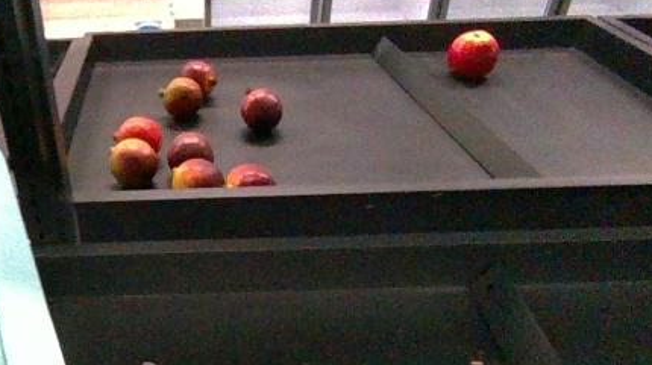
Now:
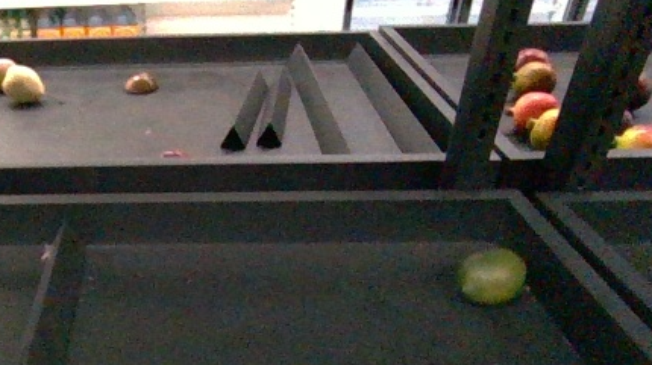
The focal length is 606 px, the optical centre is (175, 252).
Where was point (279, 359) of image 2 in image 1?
out of view
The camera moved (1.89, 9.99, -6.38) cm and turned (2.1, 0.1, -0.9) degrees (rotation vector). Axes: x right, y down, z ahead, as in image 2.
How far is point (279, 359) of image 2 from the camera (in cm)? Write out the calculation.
In image 1: out of view, so can't triangulate
Depth ≈ 67.9 cm
